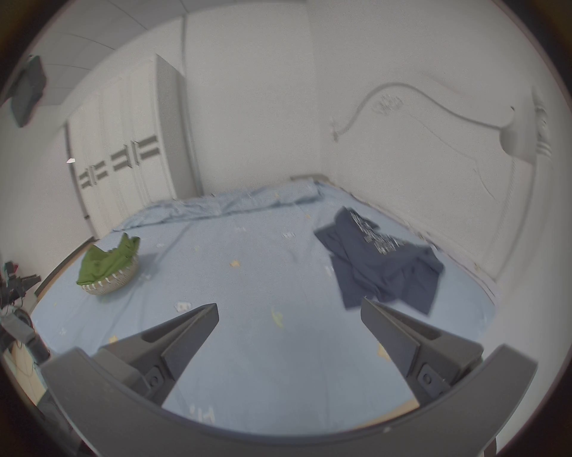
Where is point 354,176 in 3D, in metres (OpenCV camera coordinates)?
(0.495, -0.371, 1.012)

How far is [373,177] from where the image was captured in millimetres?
808

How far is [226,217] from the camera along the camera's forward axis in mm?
841

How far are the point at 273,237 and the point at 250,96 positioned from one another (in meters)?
1.739

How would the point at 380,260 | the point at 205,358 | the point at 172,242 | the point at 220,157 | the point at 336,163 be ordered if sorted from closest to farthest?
1. the point at 205,358
2. the point at 380,260
3. the point at 172,242
4. the point at 336,163
5. the point at 220,157

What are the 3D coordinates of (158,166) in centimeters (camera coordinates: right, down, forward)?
(-120.9, -59.9, 115.2)

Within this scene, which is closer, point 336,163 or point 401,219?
point 401,219

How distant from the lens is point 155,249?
570mm

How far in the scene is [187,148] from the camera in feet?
5.026

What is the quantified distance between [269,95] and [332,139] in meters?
0.932

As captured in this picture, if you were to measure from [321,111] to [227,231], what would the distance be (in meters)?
1.575

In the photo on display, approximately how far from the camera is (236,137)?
62.28 inches

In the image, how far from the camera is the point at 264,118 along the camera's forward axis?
1520 millimetres

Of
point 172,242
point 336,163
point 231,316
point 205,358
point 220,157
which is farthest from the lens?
point 220,157

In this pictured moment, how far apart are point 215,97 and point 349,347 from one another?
7.286 feet

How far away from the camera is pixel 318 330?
266 millimetres

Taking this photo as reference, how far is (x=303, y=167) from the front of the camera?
182.8 cm

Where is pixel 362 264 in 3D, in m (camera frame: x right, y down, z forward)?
(0.213, 0.099, 0.396)

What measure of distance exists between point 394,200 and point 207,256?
0.876 meters

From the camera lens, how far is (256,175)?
5.967 ft

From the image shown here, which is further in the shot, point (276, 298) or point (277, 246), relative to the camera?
point (277, 246)

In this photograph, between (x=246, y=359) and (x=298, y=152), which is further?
(x=298, y=152)

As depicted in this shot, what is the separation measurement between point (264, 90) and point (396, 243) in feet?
6.364
